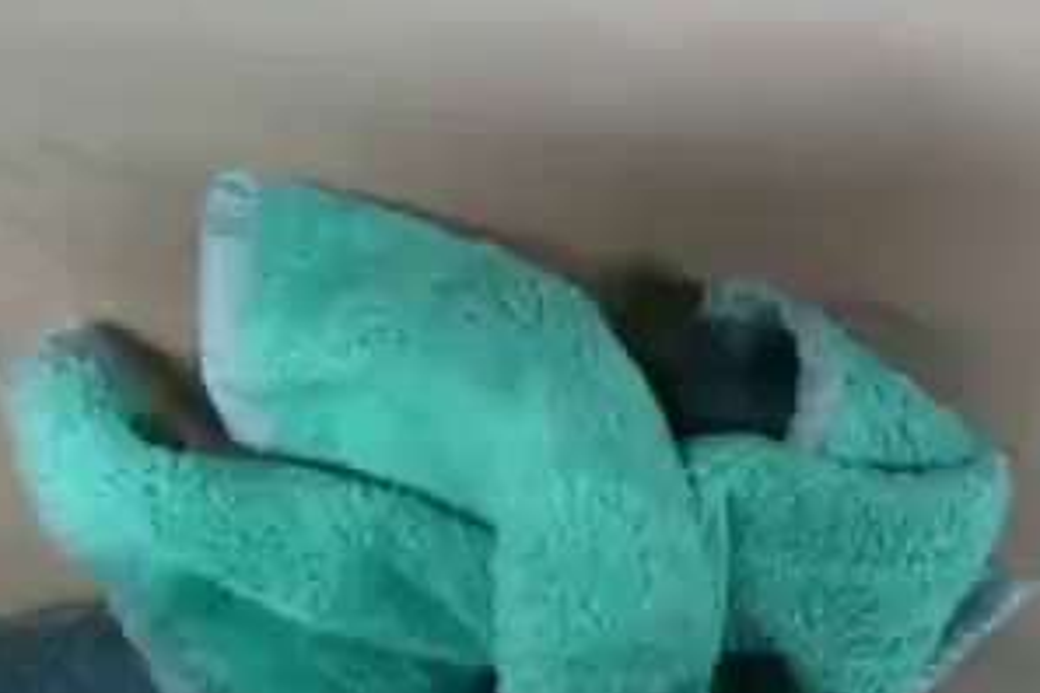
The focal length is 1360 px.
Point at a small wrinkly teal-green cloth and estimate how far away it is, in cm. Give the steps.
Pixel: (449, 491)
Opposite edges: (20, 453), (939, 662)
Size in pixels = √((939 − 20)² + (662 − 453)²) = 942 px
Physical size ≈ 10.6 cm
Depth = focal length × physical size ÷ size in pixels = 1360 × 10.6 ÷ 942 = 15.3 cm
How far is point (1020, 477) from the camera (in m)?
0.17
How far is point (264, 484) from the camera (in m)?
0.15
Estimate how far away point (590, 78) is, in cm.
16.1
